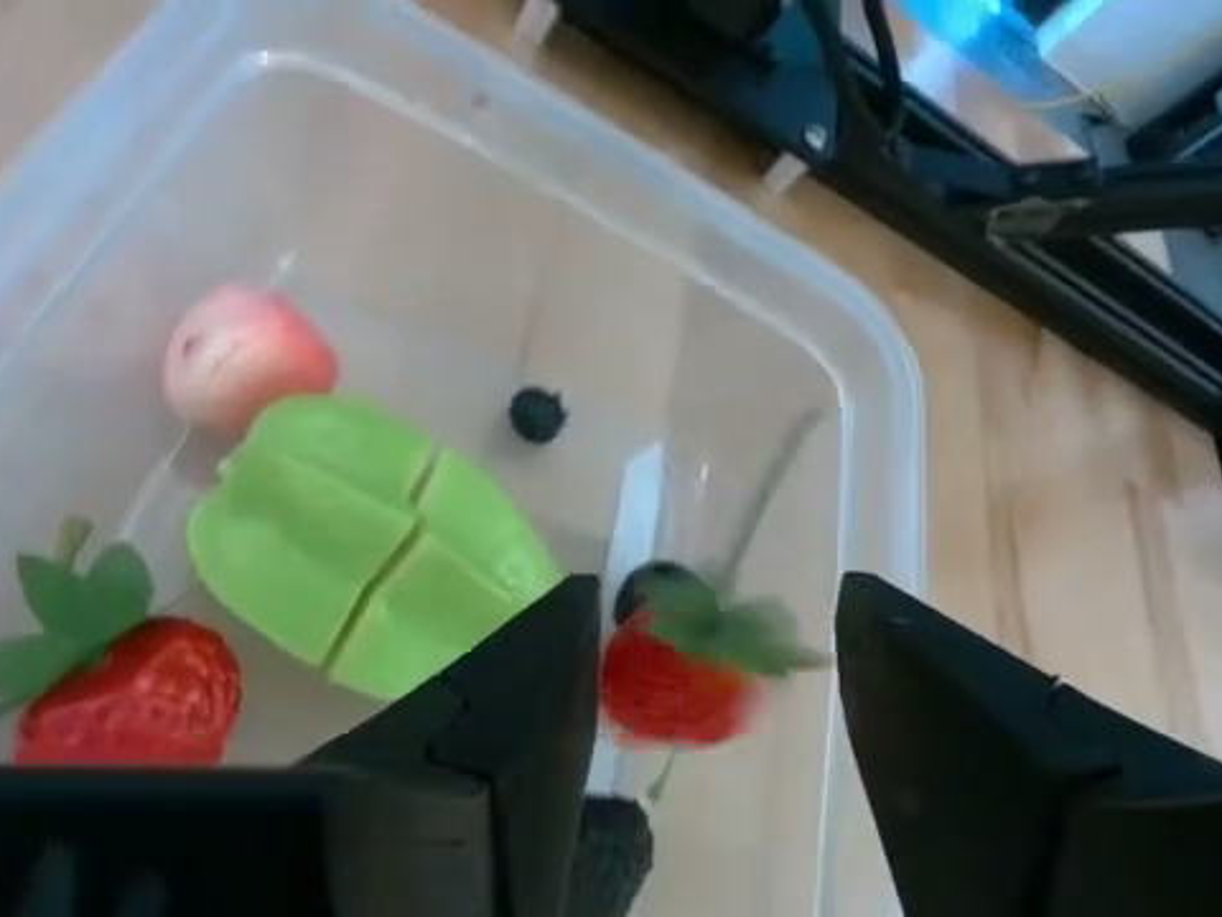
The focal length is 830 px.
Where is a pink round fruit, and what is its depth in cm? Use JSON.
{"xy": [248, 357], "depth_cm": 15.8}
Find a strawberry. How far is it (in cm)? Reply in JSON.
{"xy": [126, 689], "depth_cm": 12.6}
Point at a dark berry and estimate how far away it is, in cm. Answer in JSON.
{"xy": [538, 413], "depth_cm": 20.8}
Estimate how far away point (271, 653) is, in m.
0.167
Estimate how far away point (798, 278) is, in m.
0.196
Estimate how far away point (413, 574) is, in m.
0.141
